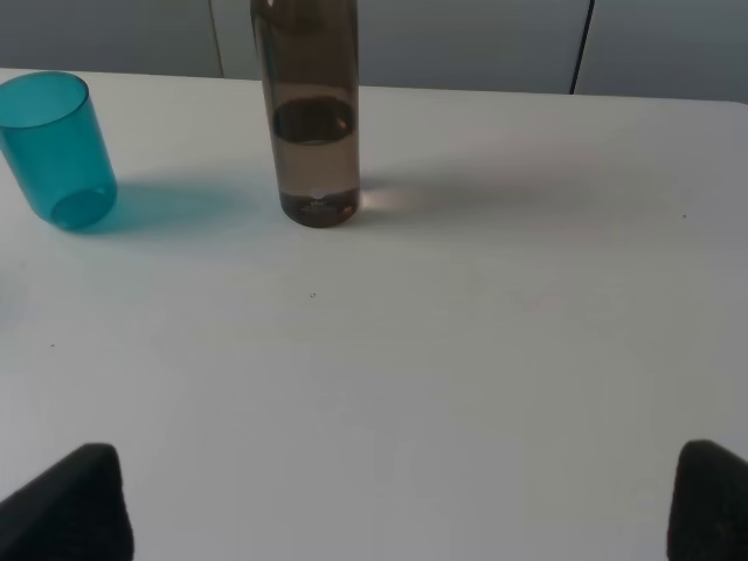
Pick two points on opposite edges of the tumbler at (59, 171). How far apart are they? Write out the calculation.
Actual size ≈ 11.2 cm
Opposite edges: (30, 74), (77, 229)
Size in pixels = √((77 − 30)² + (229 − 74)²) = 162 px
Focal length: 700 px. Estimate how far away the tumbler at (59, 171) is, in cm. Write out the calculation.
Distance = focal length × actual size ÷ size in pixels = 700 × 11.2 ÷ 162 = 48.4 cm
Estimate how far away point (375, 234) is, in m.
0.529
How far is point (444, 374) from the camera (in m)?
0.440
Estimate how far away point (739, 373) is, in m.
0.442
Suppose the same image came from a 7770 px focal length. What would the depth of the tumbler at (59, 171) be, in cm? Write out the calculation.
Distance = focal length × actual size ÷ size in pixels = 7770 × 11.2 ÷ 162 = 537.2 cm
